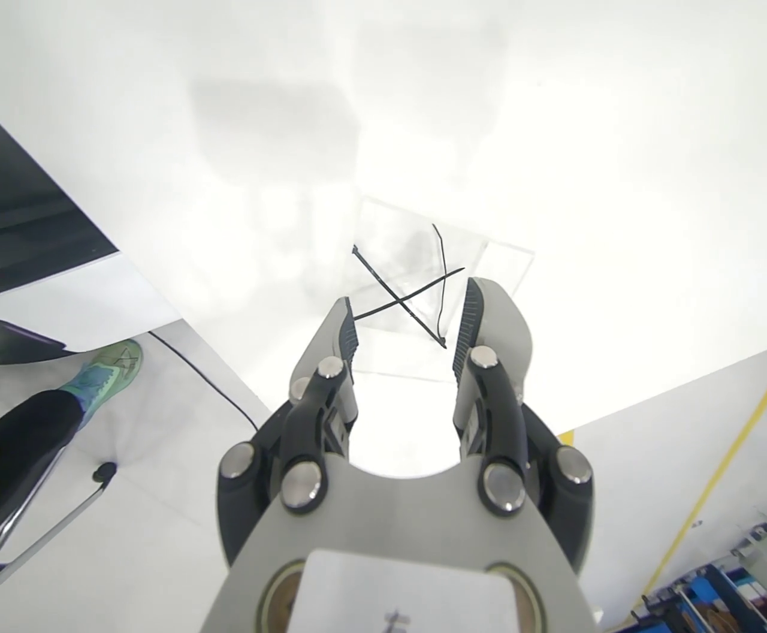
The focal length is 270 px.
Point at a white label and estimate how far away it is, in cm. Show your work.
Position in the image: (344, 592)
Opposite edges: (298, 591), (513, 591)
Size in the image = 513 - 298 = 215 px
Physical size ≈ 3.6 cm
Depth = focal length * physical size / size in the image = 270 * 3.6 / 215 = 4.5 cm
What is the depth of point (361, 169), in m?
0.146
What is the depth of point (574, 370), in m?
0.252
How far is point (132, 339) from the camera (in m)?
0.847
